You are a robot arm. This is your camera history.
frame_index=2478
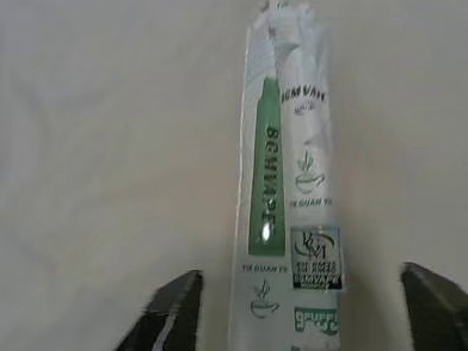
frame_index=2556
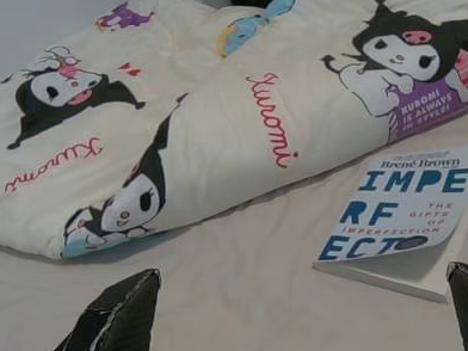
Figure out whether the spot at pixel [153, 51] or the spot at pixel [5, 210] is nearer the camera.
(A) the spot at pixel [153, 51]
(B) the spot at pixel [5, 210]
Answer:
B
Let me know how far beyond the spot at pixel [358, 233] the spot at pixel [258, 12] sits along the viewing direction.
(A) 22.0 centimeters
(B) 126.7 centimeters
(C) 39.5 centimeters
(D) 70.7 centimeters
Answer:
C
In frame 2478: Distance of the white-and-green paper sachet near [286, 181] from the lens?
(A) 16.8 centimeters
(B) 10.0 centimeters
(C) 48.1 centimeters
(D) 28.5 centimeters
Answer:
A
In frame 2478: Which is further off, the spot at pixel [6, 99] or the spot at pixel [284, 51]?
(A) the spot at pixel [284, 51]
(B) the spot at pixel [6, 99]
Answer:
B
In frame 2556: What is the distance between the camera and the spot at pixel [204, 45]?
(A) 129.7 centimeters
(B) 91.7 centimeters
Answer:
B
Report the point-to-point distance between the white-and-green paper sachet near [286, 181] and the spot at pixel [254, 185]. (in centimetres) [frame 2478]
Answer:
1.3 centimeters
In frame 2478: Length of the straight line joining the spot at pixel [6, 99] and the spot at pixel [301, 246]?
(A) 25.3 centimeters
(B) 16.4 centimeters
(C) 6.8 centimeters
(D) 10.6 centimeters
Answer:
B
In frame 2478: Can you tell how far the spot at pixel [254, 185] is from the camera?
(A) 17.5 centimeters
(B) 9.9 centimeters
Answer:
A
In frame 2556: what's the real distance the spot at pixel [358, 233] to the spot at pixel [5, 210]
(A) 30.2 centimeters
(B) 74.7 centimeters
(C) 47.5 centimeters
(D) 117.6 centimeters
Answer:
C
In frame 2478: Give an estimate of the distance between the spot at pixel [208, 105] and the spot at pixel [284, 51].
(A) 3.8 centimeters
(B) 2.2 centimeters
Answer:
A
